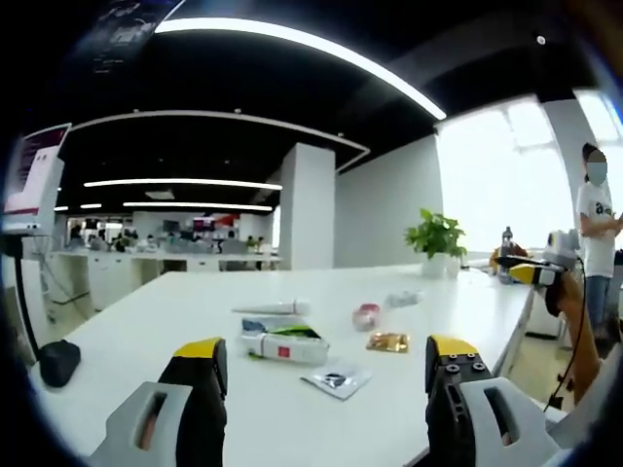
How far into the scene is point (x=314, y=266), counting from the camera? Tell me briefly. About 321 cm from the camera.
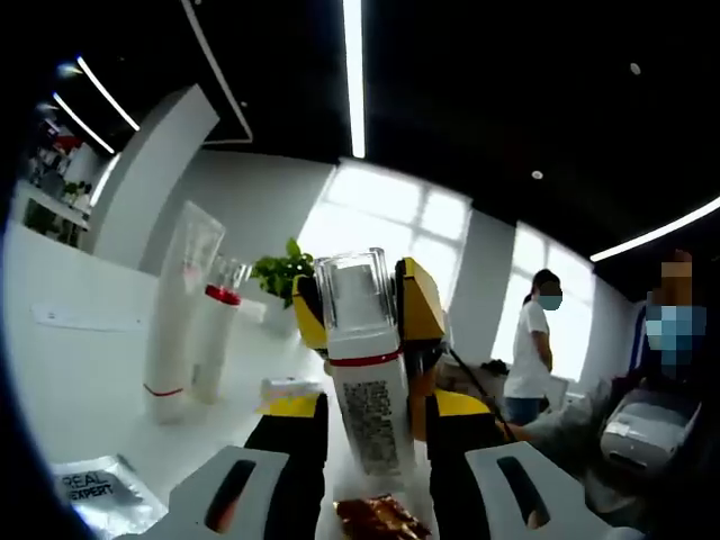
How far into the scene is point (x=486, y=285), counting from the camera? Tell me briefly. About 244 cm from the camera.
